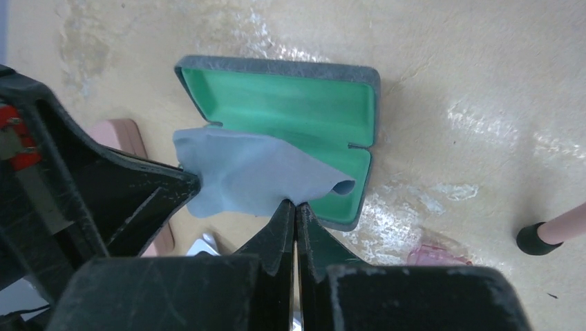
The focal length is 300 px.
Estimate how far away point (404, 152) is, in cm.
23.6
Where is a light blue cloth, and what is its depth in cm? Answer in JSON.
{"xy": [255, 172], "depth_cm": 17.5}
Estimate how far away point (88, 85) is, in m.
0.353
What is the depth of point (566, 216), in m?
0.170
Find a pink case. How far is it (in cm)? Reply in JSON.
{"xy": [115, 134], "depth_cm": 31.0}
